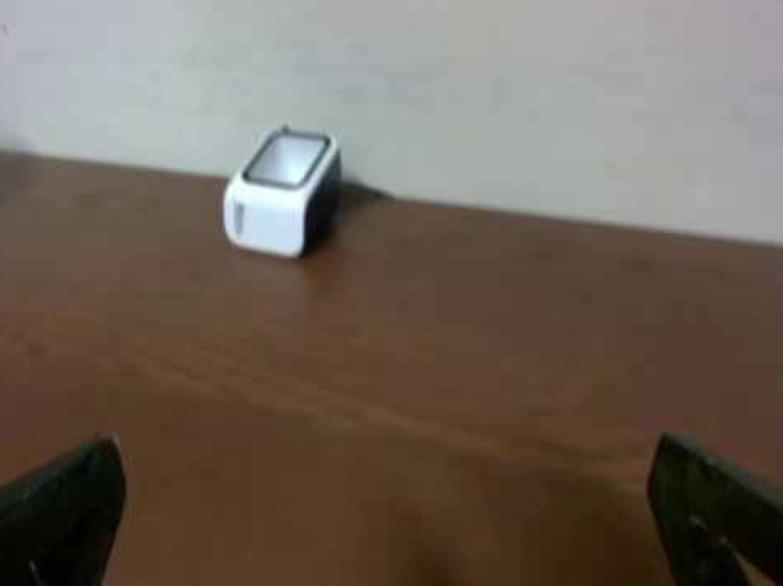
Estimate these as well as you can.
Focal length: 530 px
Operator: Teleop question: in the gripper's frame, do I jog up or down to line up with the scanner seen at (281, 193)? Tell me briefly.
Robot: Shift down.
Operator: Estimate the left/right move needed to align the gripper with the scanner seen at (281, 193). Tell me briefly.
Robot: Approximately 94 mm left.
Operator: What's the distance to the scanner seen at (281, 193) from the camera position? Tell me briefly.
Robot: The camera is 505 mm from the scanner seen at (281, 193).
